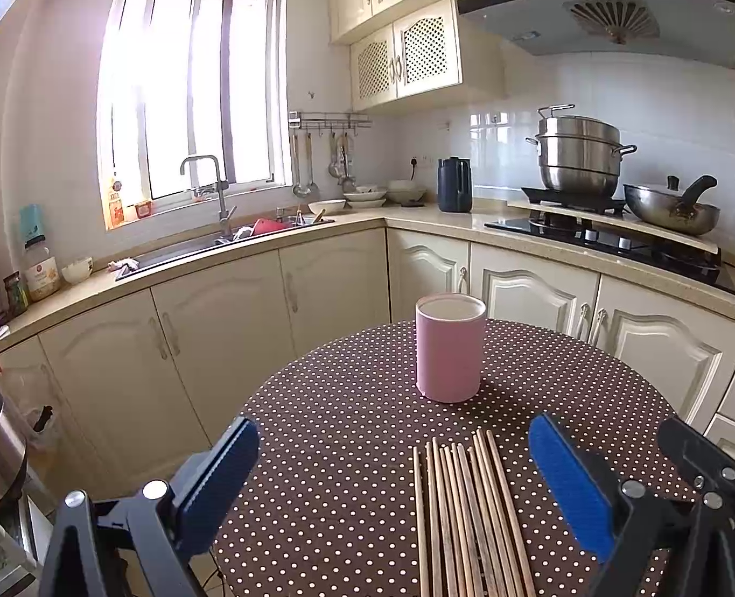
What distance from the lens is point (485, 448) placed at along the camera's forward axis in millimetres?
299

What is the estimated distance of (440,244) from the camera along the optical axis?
1.070 meters

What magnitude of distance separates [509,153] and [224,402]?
1.586 metres

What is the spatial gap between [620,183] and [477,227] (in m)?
0.662

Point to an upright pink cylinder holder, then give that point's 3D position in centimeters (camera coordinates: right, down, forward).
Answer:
[450,356], at (9.3, 6.4, 35.8)

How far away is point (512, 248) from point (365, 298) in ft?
2.086

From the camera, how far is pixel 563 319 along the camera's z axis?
75.8cm

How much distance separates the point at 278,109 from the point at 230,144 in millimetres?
304

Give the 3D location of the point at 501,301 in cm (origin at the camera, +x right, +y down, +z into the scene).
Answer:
(39.4, 0.4, 92.6)

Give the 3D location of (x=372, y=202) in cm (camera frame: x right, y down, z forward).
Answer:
(2.0, -49.1, 165.1)

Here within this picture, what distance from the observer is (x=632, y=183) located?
895 millimetres

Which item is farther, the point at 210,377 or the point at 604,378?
the point at 210,377

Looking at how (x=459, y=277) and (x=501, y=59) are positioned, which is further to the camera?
(x=501, y=59)

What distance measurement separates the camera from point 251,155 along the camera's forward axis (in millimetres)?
1528

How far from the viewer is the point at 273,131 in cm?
153.2

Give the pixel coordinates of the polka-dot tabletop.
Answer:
[336,504]

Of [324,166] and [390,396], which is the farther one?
[324,166]

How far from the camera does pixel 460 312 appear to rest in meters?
0.396

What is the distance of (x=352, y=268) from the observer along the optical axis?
4.072 ft
